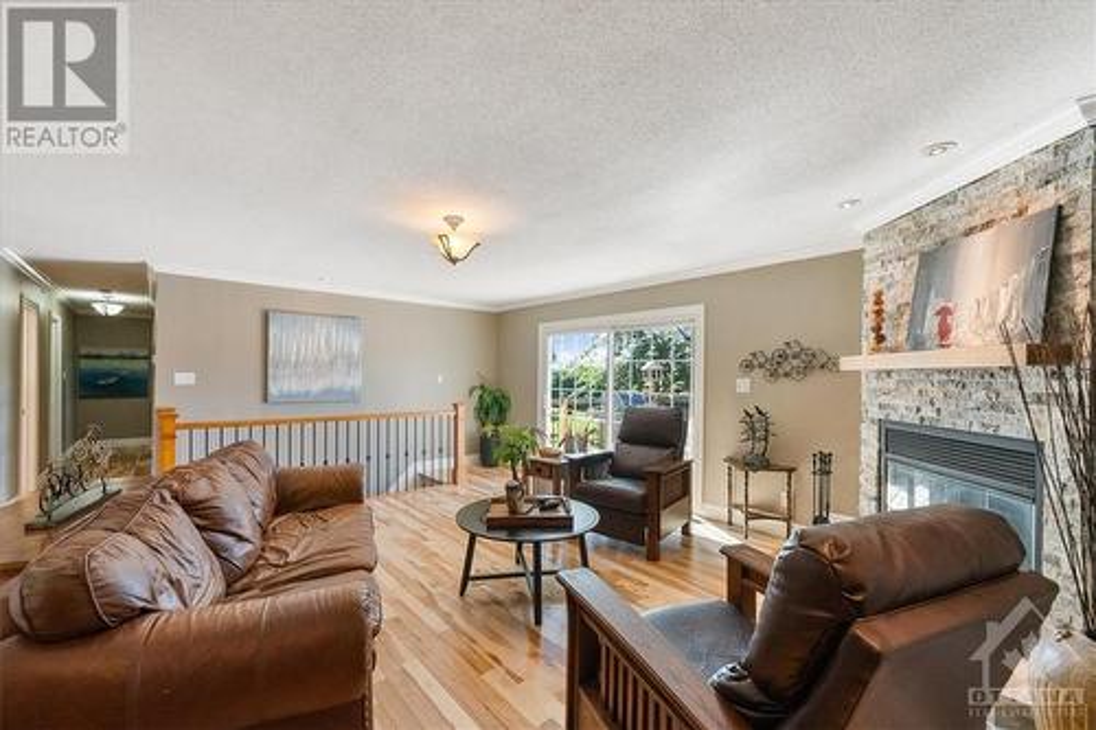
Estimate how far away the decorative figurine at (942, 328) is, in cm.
246.3
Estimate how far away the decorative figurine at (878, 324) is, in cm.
303.1
